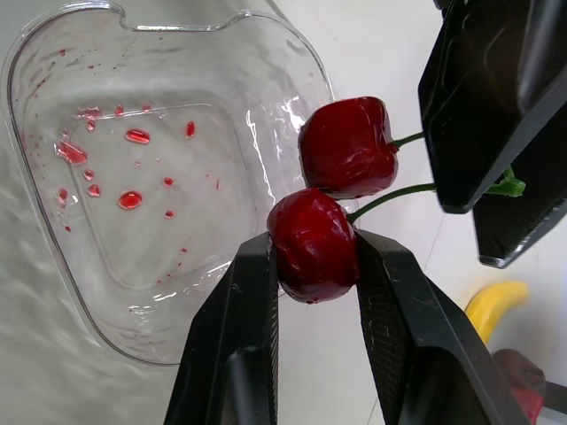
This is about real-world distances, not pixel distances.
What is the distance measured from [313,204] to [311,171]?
0.015 m

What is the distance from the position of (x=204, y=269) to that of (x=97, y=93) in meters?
0.118

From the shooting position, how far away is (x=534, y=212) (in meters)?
0.082

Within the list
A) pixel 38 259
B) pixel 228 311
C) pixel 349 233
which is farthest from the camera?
pixel 38 259

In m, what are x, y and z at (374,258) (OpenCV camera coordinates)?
(0.021, 0.011, 0.079)

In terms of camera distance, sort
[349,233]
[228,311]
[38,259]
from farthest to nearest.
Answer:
[38,259] → [349,233] → [228,311]

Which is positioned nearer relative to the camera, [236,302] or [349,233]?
[236,302]

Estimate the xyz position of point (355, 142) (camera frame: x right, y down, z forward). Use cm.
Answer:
(2.0, -1.9, 9.5)

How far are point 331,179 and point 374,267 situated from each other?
30 mm

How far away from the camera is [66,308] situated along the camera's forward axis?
0.178 metres

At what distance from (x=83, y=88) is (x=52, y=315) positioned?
0.121 meters

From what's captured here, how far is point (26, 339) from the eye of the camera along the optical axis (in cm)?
16.8

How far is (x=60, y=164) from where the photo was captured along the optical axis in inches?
7.03

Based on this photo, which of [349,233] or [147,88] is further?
[147,88]

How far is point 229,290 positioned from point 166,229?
15.1 centimetres

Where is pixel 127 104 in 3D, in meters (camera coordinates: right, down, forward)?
(-0.089, -0.061, 0.198)

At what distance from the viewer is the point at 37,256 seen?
0.565 ft

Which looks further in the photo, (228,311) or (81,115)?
(81,115)

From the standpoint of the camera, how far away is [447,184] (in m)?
0.088

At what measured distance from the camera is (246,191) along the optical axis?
24.0cm

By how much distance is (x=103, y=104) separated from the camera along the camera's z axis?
192mm

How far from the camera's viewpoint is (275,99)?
0.844 ft

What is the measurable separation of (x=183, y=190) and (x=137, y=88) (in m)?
0.065
